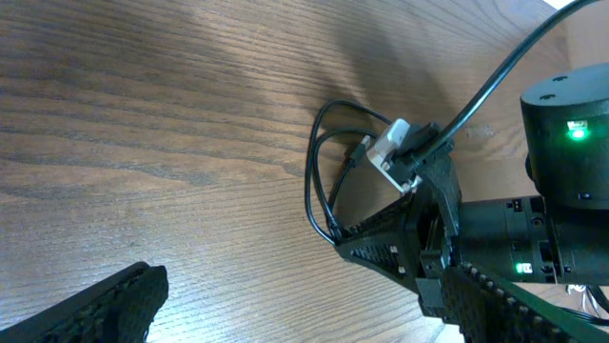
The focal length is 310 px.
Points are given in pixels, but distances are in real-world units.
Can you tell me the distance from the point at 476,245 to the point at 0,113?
0.288 m

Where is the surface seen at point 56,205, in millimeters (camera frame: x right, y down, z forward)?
(-144, 19, 176)

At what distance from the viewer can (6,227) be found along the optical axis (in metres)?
0.164

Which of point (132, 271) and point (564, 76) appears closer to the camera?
point (132, 271)

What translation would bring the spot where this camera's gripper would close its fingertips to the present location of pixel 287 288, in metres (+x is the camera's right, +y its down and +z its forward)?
(-0.015, 0.063, 0.161)

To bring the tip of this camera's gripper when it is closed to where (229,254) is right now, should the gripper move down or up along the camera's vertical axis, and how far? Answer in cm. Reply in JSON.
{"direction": "down", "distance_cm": 2.8}

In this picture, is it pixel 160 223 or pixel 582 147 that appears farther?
pixel 160 223

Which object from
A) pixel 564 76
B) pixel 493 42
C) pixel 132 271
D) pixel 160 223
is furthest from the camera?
pixel 493 42

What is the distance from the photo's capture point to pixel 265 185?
25.4cm

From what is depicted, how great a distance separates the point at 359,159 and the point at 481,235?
141mm

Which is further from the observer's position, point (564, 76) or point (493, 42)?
point (493, 42)

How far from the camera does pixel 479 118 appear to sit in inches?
18.40

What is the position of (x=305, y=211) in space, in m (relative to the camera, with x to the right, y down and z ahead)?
(-0.001, 0.035, 0.273)

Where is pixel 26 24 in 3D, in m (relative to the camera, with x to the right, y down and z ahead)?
(-0.161, -0.085, 0.176)

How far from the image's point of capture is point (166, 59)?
0.218 m

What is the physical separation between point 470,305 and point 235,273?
0.590 feet

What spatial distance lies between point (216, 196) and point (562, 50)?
90.5 centimetres

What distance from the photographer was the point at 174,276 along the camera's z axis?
0.683 ft

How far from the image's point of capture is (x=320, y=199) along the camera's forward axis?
11.12 inches

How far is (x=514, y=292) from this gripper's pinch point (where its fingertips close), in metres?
0.055

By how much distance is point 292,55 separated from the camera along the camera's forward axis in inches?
11.07

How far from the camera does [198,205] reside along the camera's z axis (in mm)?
221

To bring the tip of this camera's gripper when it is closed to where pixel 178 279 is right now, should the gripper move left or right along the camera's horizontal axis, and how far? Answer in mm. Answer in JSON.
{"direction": "left", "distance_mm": 86}

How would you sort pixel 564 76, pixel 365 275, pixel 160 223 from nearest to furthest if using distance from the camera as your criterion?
pixel 564 76 < pixel 160 223 < pixel 365 275

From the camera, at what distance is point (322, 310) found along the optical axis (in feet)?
0.897

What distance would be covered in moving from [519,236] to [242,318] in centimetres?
19.7

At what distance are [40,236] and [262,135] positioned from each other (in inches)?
6.11
